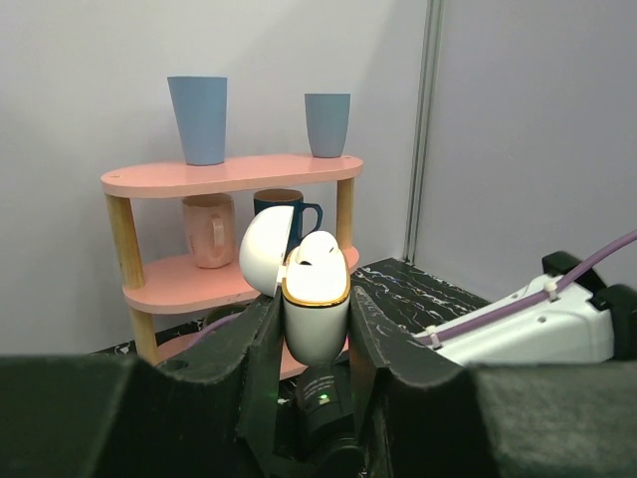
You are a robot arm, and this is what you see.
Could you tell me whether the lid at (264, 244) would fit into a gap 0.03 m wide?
yes
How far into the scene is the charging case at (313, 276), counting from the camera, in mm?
126 mm
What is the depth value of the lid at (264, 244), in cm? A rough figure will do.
12 cm
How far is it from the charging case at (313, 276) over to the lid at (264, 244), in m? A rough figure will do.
0.02 m
